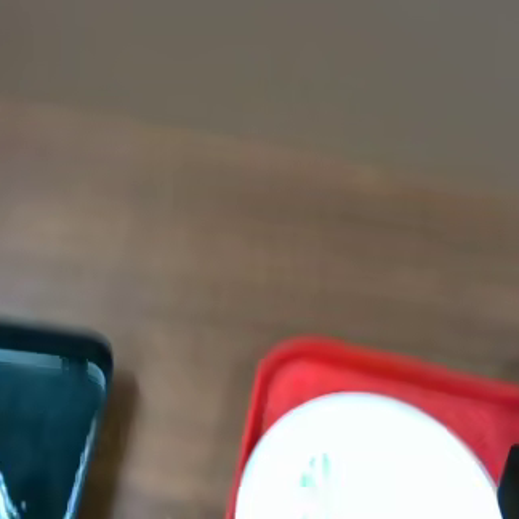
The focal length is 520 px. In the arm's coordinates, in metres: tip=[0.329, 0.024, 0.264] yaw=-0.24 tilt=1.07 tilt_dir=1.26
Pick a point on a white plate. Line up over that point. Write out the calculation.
White plate: at (372, 490)
Spot straight below the gripper: below the picture
Error right in the picture ≈ 0.127 m
Error up in the picture ≈ 0.068 m
Picture right, in the arm's axes = (cos(yaw), sin(yaw)) = (cos(-0.24), sin(-0.24)) = (0.971, -0.238)
Picture up, in the arm's axes = (-sin(yaw), cos(yaw)) = (0.238, 0.971)
Move = error right · picture right + error up · picture up = 0.127 · (0.971, -0.238) + 0.068 · (0.238, 0.971) = (0.140, 0.036) m
Goal = tip + move = (0.329, 0.024) + (0.140, 0.036) = (0.469, 0.060) m
Length of the move = √(0.140² + 0.036²) = 0.145 m
Already lined up (within 0.02 m)? 0.145 ≥ 0.02, so no
